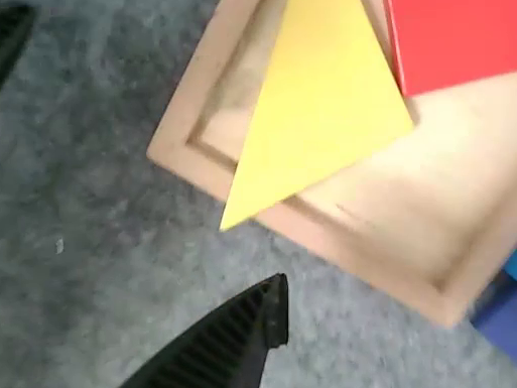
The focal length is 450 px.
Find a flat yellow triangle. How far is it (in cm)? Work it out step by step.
Position in the image: (317, 96)
Edges: (259, 95), (398, 137)
Apparent size = √((398 - 259)² + (137 - 95)²) = 145 px
True size ≈ 4.7 cm
Distance from the camera = focal length × true size / apparent size = 450 × 4.7 / 145 = 14.6 cm
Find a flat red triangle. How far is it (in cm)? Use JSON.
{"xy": [478, 26], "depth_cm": 14.1}
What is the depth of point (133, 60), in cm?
15.4
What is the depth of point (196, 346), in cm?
9.6
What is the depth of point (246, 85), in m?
0.153
